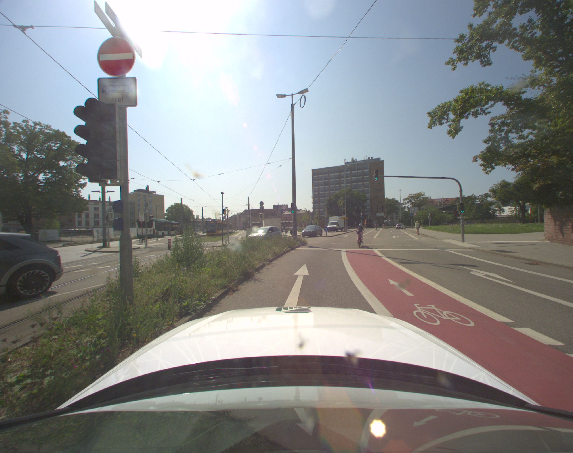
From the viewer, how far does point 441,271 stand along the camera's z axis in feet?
23.1

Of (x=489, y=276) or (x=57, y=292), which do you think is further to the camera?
(x=489, y=276)

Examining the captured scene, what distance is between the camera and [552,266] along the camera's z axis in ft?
25.4

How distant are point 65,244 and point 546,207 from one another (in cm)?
2549

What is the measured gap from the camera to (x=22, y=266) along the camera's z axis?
4867 millimetres

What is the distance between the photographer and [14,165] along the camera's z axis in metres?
30.0

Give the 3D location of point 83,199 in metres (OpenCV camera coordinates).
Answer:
(-40.81, -4.95, 42.16)

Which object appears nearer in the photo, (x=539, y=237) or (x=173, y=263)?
(x=173, y=263)

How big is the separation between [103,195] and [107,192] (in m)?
0.44

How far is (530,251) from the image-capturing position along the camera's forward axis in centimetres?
1068

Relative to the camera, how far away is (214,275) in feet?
19.2

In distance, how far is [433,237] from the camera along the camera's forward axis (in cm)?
2303

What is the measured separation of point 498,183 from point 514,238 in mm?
39014

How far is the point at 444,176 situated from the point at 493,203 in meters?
81.4

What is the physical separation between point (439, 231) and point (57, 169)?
64934mm

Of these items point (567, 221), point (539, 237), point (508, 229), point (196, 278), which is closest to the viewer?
point (196, 278)

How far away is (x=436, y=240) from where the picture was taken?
19.2 meters

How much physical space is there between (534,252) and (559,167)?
6306 mm

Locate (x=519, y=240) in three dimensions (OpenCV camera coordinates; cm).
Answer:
(1708, 115, 1603)

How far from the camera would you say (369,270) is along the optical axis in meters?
7.22

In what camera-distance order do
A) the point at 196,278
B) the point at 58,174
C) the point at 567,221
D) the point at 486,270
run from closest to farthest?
the point at 196,278, the point at 486,270, the point at 567,221, the point at 58,174

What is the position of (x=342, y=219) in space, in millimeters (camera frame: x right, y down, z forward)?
(11270, -1147, 46868)

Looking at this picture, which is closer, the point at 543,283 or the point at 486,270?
the point at 543,283
